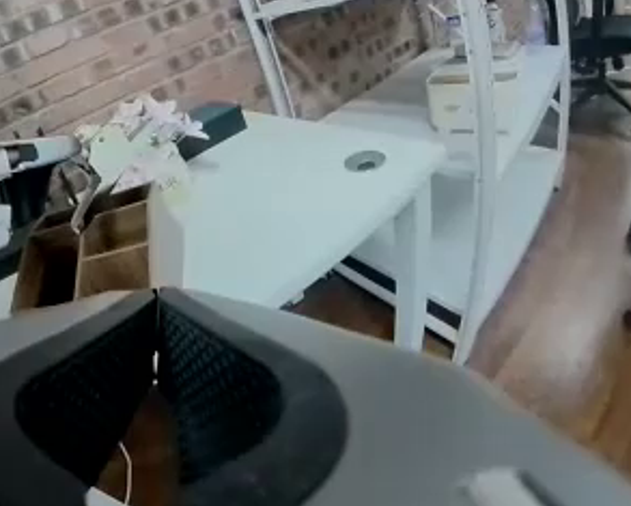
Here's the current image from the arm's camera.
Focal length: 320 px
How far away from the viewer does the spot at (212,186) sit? 22.3 inches
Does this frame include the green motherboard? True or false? false
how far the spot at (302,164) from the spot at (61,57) 23.6 inches
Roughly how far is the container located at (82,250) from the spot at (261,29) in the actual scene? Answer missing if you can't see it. 29.6 inches
